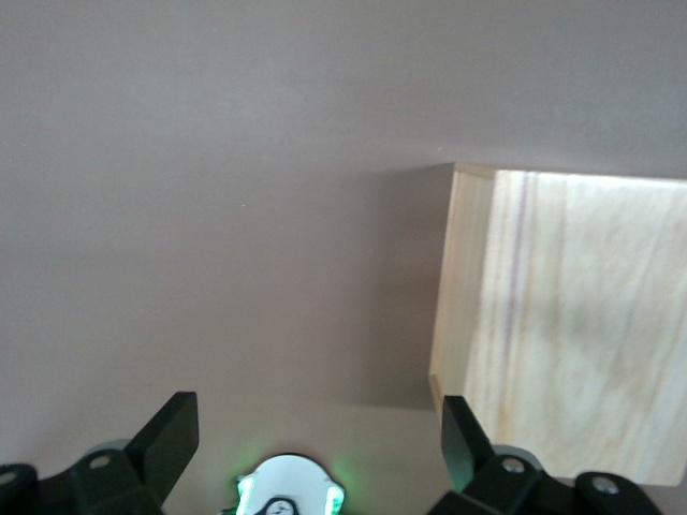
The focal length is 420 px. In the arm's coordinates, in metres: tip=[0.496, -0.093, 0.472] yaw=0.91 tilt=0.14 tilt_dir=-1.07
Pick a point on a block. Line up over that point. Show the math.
Block: at (561, 327)
Where the gripper would land: (358, 233)
Error right in the image ≈ 0.218 m
Error up in the image ≈ -0.069 m
Image right, in the arm's axes = (cos(yaw), sin(yaw)) = (cos(0.91), sin(0.91)) = (0.614, 0.790)
Image up, in the arm's axes = (-sin(yaw), cos(yaw)) = (-0.790, 0.614)
Move = error right × image right + error up × image up = 0.218 × (0.614, 0.790) + (-0.069) × (-0.790, 0.614) = (0.188, 0.130) m
Goal = tip + move = (0.496, -0.093) + (0.188, 0.130) = (0.684, 0.037) m
Length of the move = √(0.188² + 0.130²) = 0.229 m
Already lined up (within 0.02 m)? 0.229 ≥ 0.02, so no
